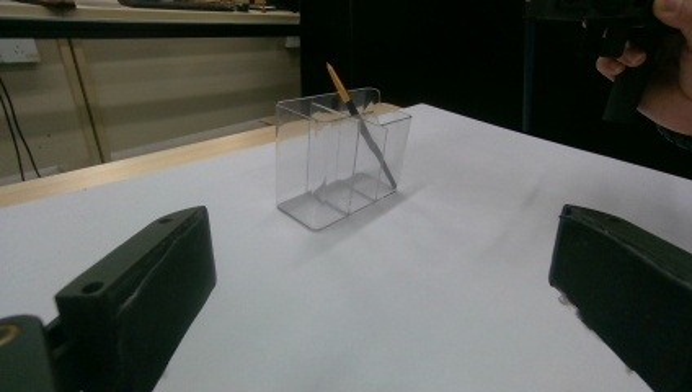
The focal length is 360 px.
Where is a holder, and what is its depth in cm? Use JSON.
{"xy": [327, 164], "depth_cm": 28.1}
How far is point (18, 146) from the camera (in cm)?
113.1
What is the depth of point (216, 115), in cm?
169.1
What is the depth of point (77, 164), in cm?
129.3
